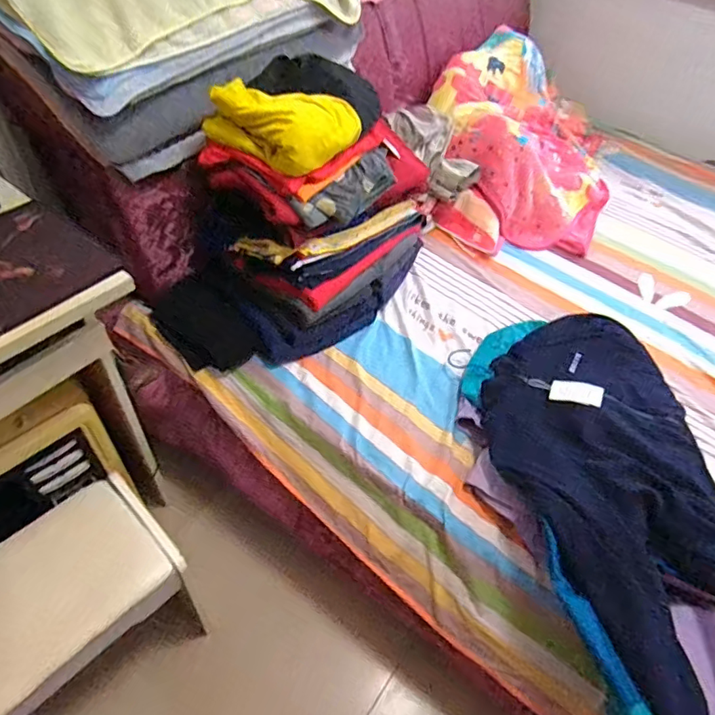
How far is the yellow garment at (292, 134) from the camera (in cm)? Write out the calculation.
Edges: (207, 117), (354, 143)
True span ~ 28.1 cm
Span in the image = sqrt((354 - 207)**2 + (143 - 117)**2) = 149 px
Focal length ~ 510 px
Depth = focal length * true span / span in the image = 510 * 28.1 / 149 = 96.2 cm
